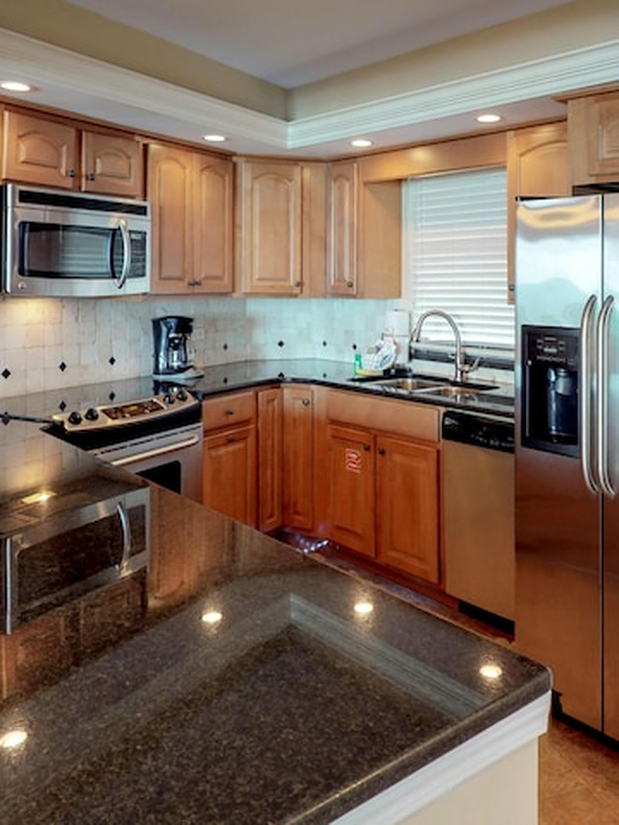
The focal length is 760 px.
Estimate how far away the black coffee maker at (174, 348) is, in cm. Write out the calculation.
Edges: (177, 315), (177, 380)
Physical size ≈ 35.5 cm
Size in pixels = 380 - 315 = 65 px
Distance = focal length · physical size / size in pixels = 760 · 35.5 / 65 = 415.1 cm
